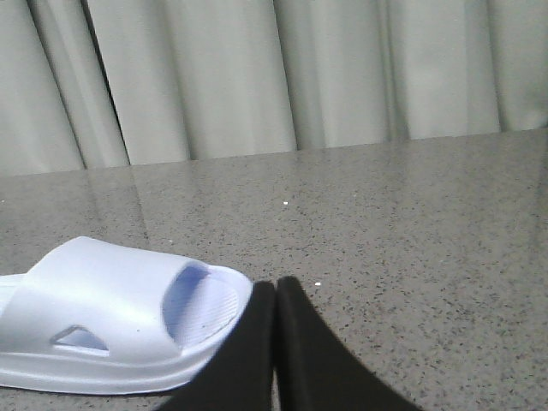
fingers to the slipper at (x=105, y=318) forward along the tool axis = 9 cm
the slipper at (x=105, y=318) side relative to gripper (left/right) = left
